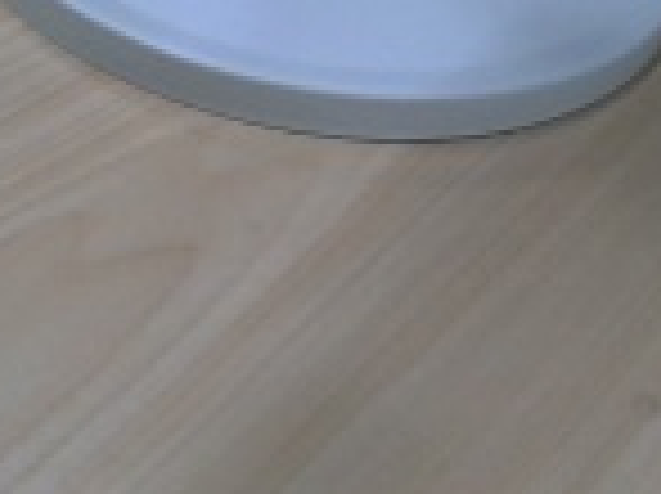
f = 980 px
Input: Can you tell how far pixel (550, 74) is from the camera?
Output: about 237 millimeters
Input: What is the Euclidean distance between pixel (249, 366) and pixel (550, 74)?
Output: about 107 millimeters
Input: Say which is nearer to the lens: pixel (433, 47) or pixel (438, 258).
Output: pixel (438, 258)
